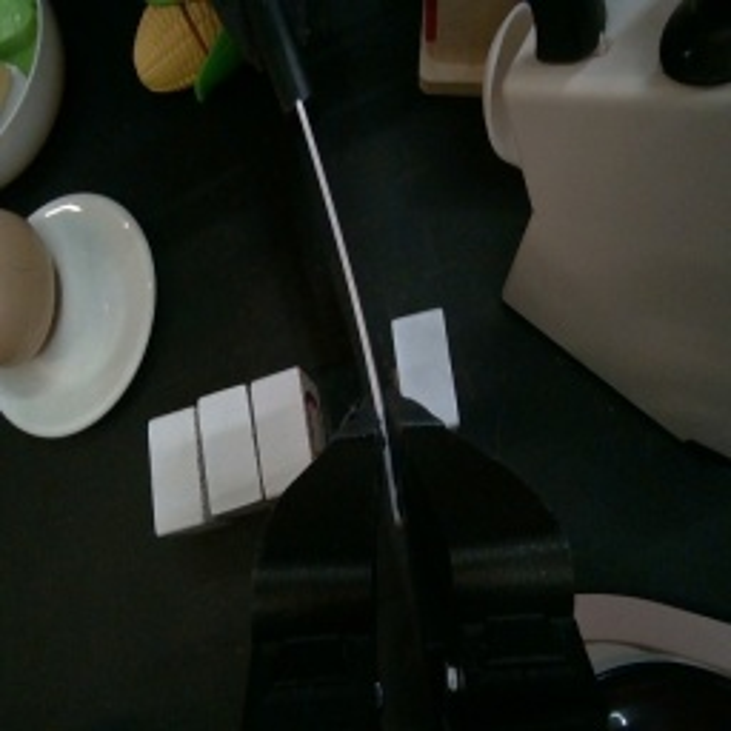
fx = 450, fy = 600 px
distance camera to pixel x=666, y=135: 11.7 centimetres.
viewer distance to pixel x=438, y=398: 18.9 centimetres.
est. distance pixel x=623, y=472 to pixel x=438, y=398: 9.9 centimetres.
